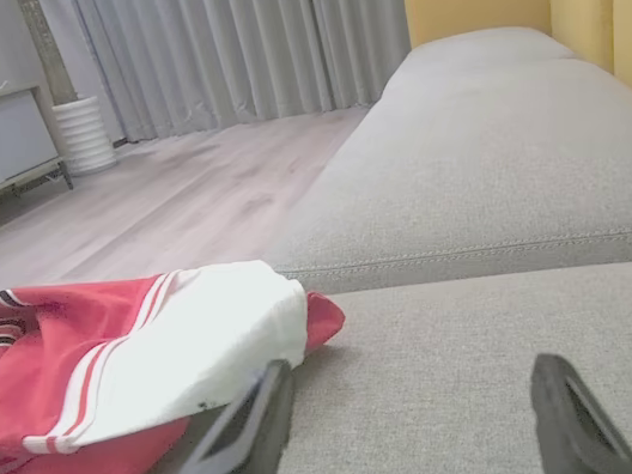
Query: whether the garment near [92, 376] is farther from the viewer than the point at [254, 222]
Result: No
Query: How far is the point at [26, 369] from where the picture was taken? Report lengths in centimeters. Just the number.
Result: 30.1
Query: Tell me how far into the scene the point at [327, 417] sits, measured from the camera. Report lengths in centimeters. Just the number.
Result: 27.9
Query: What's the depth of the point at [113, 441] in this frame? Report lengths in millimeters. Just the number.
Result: 251
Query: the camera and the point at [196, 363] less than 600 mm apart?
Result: Yes
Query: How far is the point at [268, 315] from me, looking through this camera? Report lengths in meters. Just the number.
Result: 0.290
